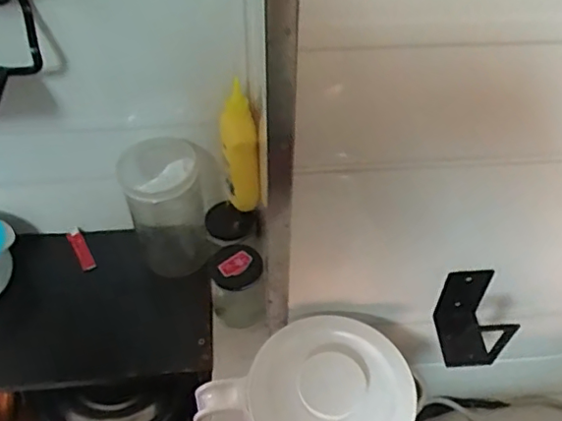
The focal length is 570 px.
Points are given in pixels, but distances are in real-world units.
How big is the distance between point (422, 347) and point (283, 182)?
11.31 inches

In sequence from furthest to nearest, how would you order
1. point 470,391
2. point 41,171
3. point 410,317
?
point 41,171
point 470,391
point 410,317

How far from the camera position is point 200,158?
0.720m

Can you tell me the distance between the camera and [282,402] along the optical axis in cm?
44.2

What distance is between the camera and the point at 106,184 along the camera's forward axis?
736 millimetres

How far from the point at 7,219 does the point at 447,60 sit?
2.287 feet

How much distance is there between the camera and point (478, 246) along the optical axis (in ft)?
1.495

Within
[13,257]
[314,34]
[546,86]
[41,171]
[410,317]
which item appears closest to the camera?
[314,34]

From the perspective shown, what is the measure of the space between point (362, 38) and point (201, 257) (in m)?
0.545

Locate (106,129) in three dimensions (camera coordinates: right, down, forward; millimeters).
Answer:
(-213, -99, 693)

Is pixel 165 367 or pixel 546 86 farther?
pixel 165 367

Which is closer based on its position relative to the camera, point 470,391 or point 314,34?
point 314,34

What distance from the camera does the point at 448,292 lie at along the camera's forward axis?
48.9 centimetres

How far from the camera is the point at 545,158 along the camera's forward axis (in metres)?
0.388

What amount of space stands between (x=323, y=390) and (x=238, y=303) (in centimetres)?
31.9

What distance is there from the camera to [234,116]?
0.668 metres

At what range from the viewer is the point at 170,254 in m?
0.814

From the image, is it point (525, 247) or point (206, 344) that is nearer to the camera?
point (525, 247)

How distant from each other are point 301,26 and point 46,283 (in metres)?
0.645

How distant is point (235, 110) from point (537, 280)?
0.372 m

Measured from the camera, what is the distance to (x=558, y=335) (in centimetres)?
56.9

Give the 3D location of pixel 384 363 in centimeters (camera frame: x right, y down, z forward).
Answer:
(8.4, 12.4, 46.1)

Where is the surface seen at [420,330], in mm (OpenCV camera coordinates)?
(134, 116, 547)
